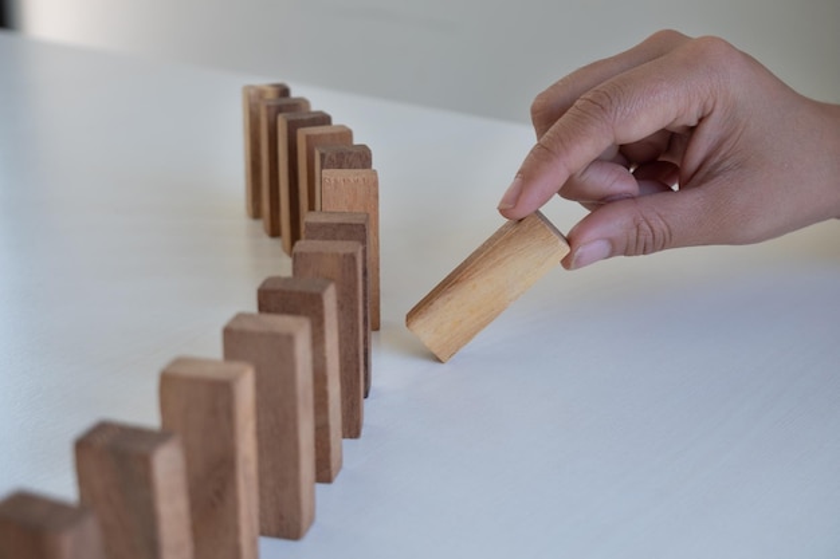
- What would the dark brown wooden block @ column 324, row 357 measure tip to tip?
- ~0.062 m.
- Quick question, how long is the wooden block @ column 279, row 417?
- ~0.067 m.
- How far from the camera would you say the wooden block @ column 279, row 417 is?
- ~0.461 m.
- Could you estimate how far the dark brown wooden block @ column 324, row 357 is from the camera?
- ~0.488 m.
